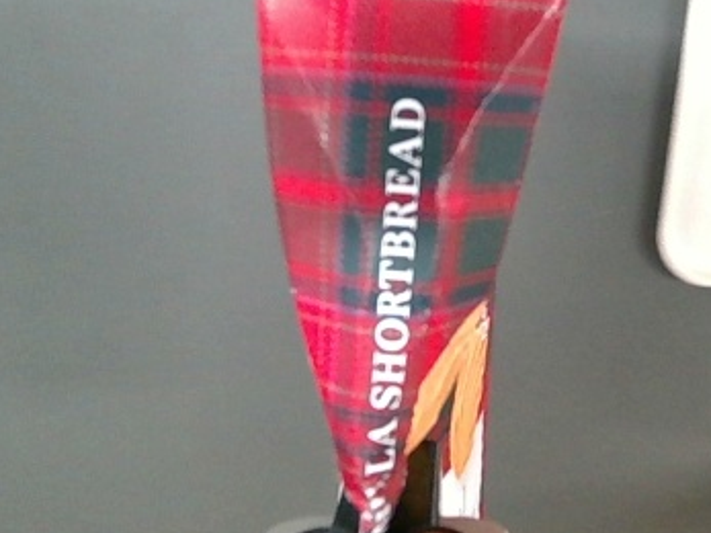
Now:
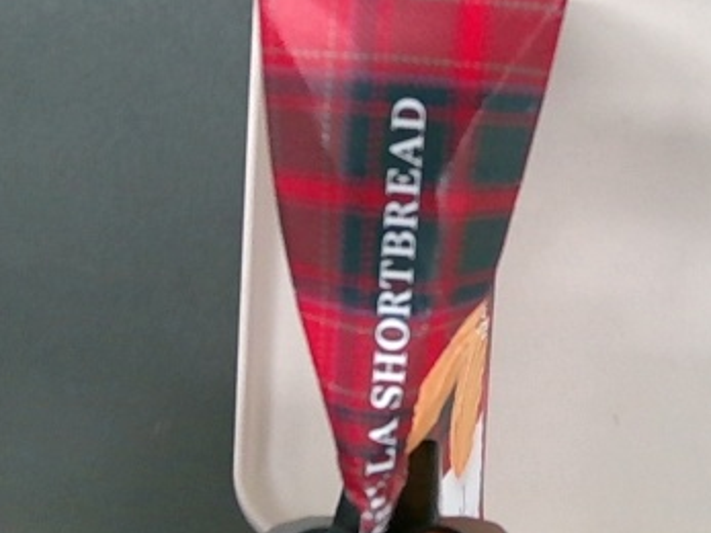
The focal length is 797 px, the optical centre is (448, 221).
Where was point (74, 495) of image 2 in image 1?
[552, 257]
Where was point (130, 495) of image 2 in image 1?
[585, 255]
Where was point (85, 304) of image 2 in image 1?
[572, 137]
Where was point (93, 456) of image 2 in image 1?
[566, 232]
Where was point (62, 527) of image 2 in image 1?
[543, 278]
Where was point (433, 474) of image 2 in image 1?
on the gripper
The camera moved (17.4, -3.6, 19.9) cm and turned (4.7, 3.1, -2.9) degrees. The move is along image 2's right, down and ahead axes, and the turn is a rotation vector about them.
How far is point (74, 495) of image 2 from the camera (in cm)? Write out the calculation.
In image 1: (552, 257)
Lens distortion: small
Without the rotation = (552, 257) rotated by (-4.7, -3.1, 2.9) degrees = (505, 327)
Disparity in x = 505 - 74 = 431 px
Pixels from centre = 505 - 448 = 57 px
Depth = (focal length * move right - pixels from centre * move ahead) / disparity = (797 * 17.4 - 57 * 19.9) / 431 = (13867.8 - 1134.3) / 431 = 12733.5 / 431 = 29.5 cm
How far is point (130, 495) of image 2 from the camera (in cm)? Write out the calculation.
In image 1: (585, 255)
Lens distortion: small
Without the rotation = (585, 255) rotated by (-4.7, -3.1, 2.9) degrees = (538, 326)
Disparity in x = 538 - 130 = 408 px
Pixels from centre = 538 - 448 = 90 px
Depth = (focal length * move right - pixels from centre * move ahead) / disparity = (797 * 17.4 - 90 * 19.9) / 408 = (13867.8 - 1791) / 408 = 12076.8 / 408 = 29.6 cm
